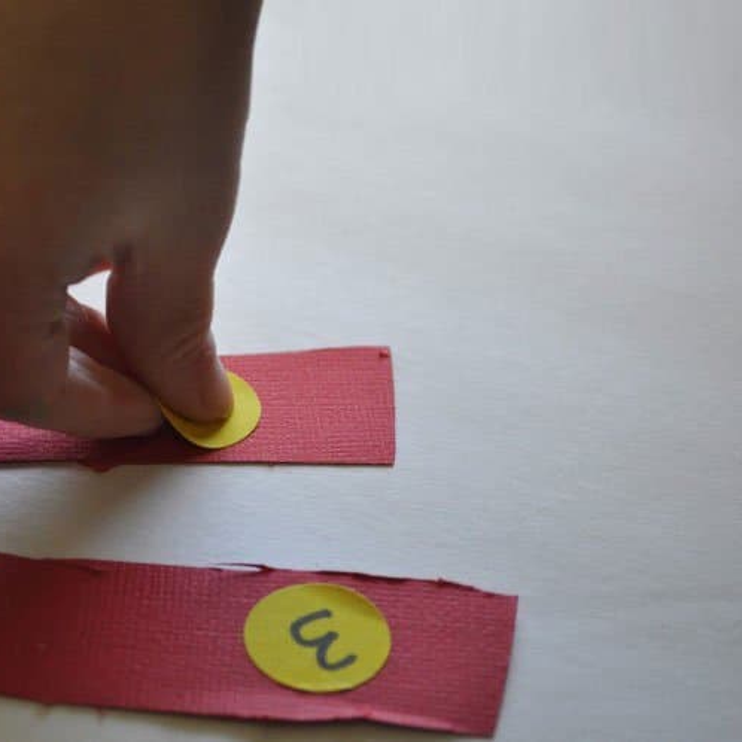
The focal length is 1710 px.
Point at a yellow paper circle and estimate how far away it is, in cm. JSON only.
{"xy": [318, 638], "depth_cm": 22.5}
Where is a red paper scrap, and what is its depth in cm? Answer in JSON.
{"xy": [161, 638], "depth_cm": 22.4}
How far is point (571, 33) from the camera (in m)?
0.307
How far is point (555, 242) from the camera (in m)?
0.271
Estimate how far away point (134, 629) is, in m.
0.225
